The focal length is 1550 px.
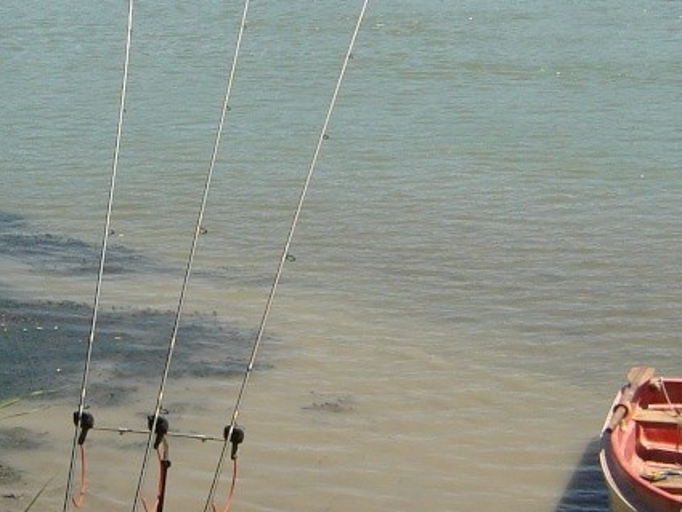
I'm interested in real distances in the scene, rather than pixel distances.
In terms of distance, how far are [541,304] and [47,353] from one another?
3.66 metres

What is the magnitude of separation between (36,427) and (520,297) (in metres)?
4.13

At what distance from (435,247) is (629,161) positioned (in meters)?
3.70

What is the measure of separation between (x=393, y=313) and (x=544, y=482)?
9.13 ft

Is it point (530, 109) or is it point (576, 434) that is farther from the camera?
point (530, 109)

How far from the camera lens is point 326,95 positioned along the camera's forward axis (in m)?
18.3

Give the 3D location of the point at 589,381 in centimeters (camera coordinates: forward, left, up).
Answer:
(991, -156, -78)

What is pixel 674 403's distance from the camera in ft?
28.1

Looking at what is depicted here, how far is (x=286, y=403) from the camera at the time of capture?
925cm

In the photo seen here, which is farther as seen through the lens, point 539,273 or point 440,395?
point 539,273

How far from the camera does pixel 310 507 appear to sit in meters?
7.97

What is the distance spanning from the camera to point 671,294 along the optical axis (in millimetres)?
11674

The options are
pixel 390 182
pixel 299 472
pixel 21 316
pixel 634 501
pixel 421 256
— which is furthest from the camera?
pixel 390 182

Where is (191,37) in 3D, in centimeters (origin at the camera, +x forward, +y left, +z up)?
(2217, 215, 314)

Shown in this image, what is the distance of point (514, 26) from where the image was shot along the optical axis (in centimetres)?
2292

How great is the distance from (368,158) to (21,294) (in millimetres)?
5412

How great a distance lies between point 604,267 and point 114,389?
181 inches

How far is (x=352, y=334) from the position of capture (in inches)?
415

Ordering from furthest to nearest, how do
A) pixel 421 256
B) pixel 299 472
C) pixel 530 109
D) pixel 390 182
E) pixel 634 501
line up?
1. pixel 530 109
2. pixel 390 182
3. pixel 421 256
4. pixel 299 472
5. pixel 634 501

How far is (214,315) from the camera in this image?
35.1 ft

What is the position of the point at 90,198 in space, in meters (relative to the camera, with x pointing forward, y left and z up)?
(13.97, 2.27, 0.52)

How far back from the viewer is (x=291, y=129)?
16633 mm

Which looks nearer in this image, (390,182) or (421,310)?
(421,310)
